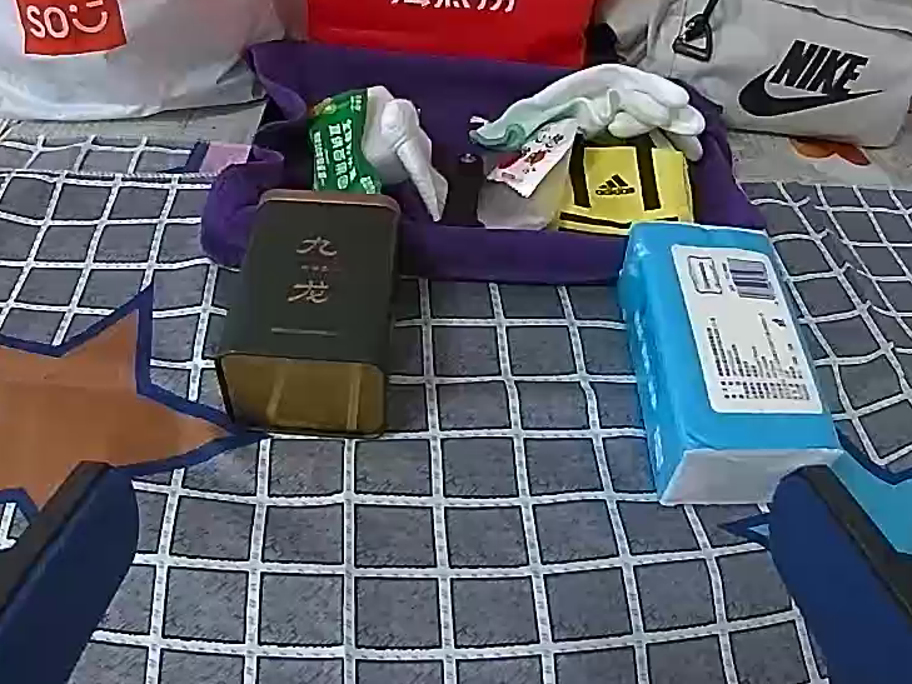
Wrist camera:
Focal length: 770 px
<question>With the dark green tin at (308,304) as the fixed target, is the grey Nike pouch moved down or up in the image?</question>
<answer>down</answer>
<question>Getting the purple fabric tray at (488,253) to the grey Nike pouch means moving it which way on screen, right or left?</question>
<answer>right</answer>
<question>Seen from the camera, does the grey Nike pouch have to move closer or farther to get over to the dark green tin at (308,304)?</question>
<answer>closer</answer>
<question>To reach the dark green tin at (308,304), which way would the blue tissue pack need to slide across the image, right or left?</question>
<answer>left</answer>
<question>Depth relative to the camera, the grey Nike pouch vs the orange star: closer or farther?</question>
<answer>farther</answer>
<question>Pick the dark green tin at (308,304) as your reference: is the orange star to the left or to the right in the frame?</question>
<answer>left</answer>
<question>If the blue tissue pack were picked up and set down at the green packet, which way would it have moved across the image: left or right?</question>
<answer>left</answer>
